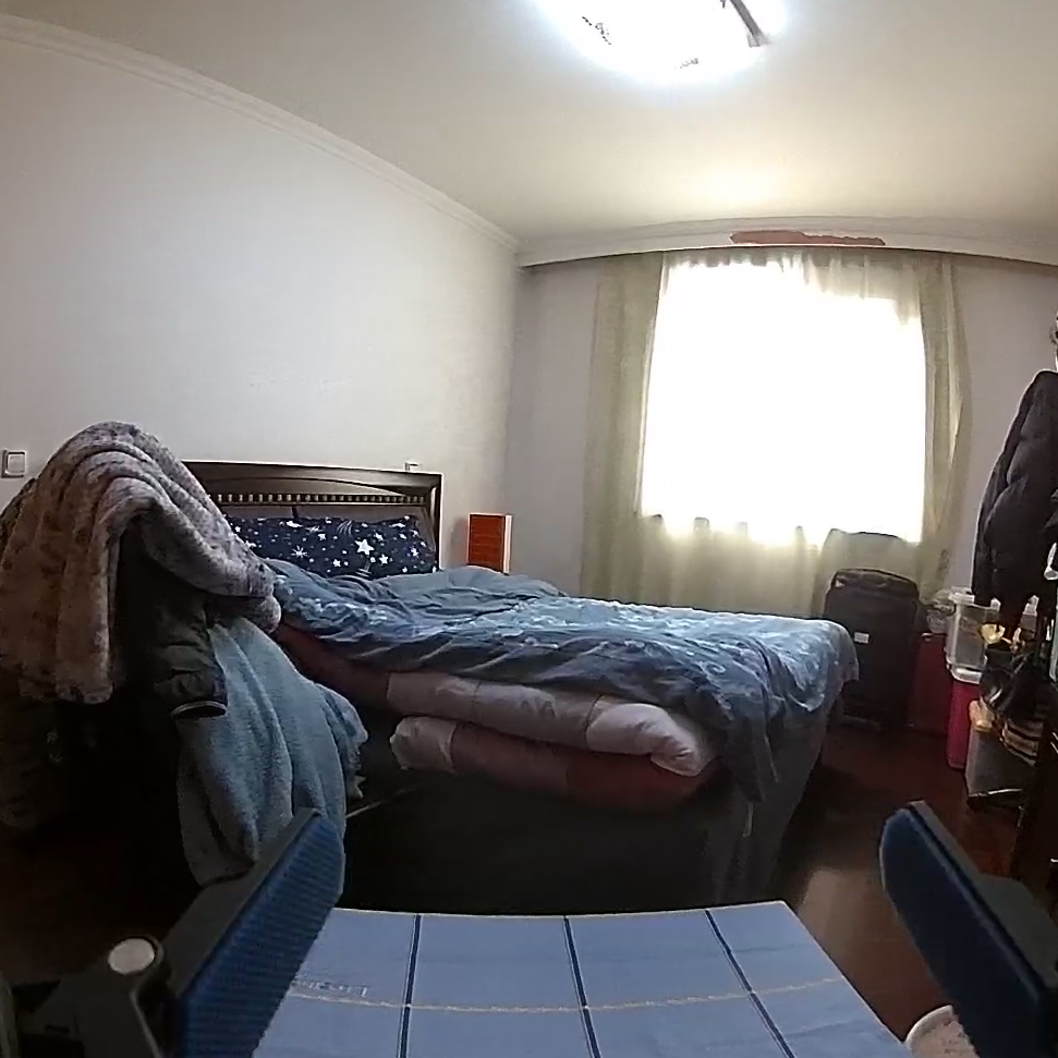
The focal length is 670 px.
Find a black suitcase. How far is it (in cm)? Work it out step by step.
Location: (876, 608)
Opposite edges: (871, 570), (871, 725)
Span in the image = 725 − 570 = 155 px
Physical span ≈ 74.0 cm
Distance = focal length × physical span / span in the image = 670 × 74.0 / 155 = 319.9 cm
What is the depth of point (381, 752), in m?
1.143
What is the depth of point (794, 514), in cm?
339.9
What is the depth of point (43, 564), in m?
0.634
